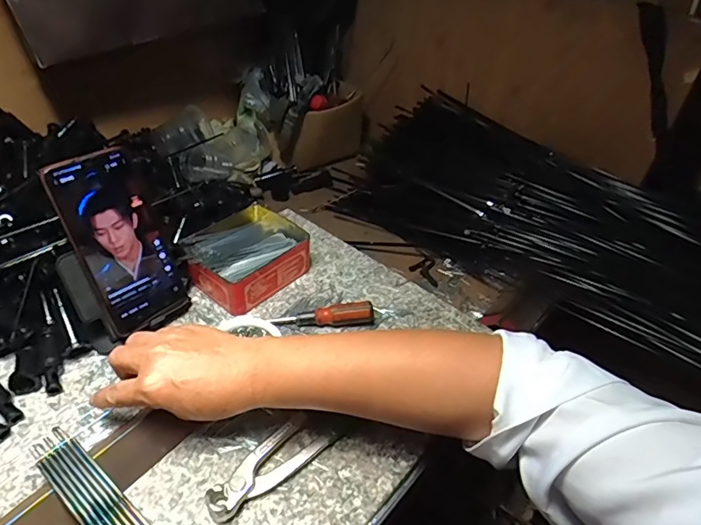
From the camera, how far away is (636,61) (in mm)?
587

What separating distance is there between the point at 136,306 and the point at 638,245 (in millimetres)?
568

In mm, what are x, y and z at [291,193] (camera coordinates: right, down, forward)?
(-94, -110, 772)

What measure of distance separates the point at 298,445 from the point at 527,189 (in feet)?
1.502

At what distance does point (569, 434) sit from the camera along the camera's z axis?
0.292 m

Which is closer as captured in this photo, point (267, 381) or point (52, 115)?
point (267, 381)

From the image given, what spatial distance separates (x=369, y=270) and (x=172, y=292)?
0.231 meters

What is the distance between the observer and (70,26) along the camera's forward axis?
516 millimetres

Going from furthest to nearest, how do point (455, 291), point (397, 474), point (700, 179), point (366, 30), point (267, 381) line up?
point (366, 30) → point (700, 179) → point (455, 291) → point (397, 474) → point (267, 381)

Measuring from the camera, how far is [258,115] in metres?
0.758

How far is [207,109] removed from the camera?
0.862 m

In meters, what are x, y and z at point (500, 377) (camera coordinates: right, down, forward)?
(0.102, 0.078, 0.329)

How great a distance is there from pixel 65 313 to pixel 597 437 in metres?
0.463

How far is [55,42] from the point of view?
0.515 meters

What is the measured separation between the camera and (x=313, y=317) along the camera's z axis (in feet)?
1.683

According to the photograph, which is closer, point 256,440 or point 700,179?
point 256,440

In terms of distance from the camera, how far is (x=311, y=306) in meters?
0.546

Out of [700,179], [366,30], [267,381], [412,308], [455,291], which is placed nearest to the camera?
[267,381]

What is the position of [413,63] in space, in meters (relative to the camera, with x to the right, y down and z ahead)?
(0.104, -0.328, 0.798)

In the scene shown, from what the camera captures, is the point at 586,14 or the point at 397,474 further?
the point at 586,14

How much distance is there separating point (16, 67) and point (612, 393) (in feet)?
2.314

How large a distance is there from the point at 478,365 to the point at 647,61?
1.566 feet

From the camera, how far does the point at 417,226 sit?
27.02 inches
